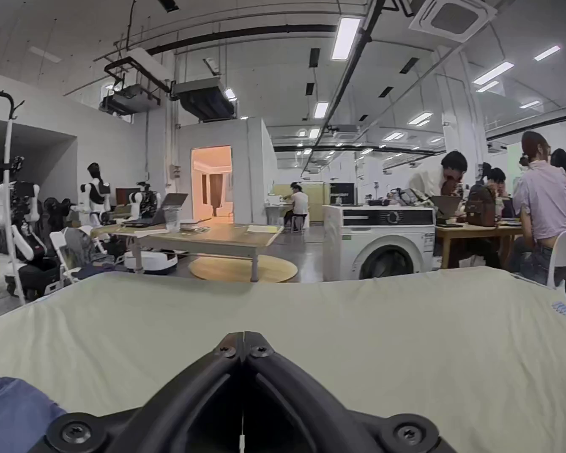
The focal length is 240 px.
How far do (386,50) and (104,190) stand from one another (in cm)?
771.6

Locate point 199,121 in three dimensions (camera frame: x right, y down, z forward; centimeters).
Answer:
(-228.5, -300.9, 613.3)

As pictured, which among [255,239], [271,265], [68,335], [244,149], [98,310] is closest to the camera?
[68,335]

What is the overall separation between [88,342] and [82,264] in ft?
4.891

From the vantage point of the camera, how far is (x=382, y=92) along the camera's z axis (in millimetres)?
7660

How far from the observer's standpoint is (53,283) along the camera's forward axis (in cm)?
159.9

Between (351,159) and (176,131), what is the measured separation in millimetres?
5550

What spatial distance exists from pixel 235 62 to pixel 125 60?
3652 mm

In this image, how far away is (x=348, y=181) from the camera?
25.316 feet

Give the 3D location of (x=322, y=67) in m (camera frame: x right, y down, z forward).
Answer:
(1.458, -5.069, 6.667)

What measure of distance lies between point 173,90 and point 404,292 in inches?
218.58

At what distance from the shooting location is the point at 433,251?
1.271m

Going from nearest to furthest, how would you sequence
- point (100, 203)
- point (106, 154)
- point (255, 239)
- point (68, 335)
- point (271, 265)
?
point (68, 335)
point (255, 239)
point (271, 265)
point (100, 203)
point (106, 154)

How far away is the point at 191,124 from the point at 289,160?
3.355m

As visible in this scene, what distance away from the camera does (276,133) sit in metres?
8.173

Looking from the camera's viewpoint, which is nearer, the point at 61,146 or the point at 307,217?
the point at 61,146

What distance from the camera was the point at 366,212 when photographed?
1252mm

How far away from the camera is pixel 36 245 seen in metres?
1.554

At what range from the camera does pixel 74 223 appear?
10.580 ft

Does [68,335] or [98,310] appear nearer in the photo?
[68,335]

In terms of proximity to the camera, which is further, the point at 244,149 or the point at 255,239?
the point at 244,149

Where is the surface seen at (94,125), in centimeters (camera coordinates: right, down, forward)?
(-384.3, -218.7, 369.0)

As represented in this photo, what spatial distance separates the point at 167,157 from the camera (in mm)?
5440
